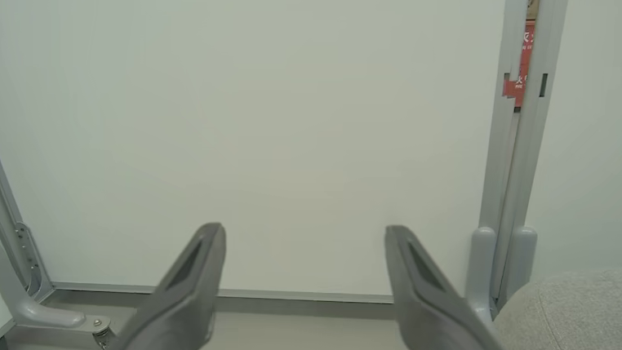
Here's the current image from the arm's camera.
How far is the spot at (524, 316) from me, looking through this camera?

The depth is 40.2 cm.

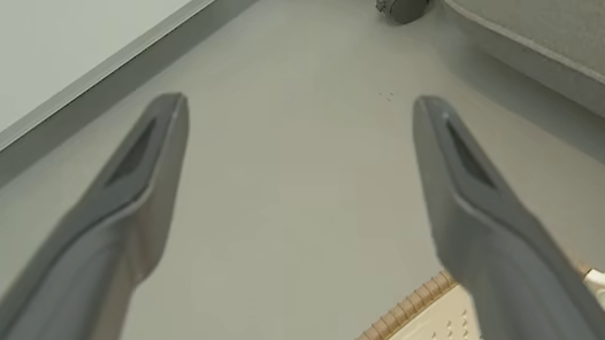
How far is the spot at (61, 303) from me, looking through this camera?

The depth is 6.7 cm.

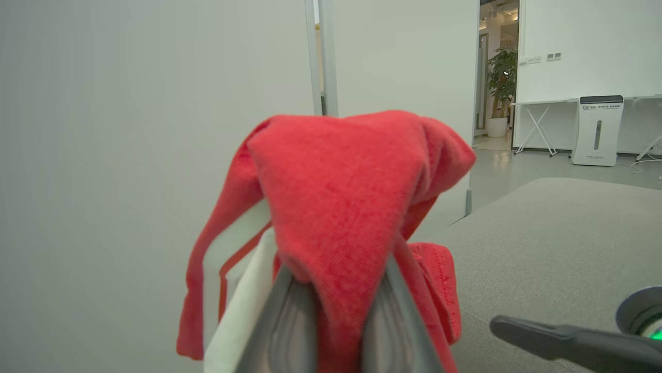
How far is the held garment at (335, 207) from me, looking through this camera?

The depth is 6.7 cm.

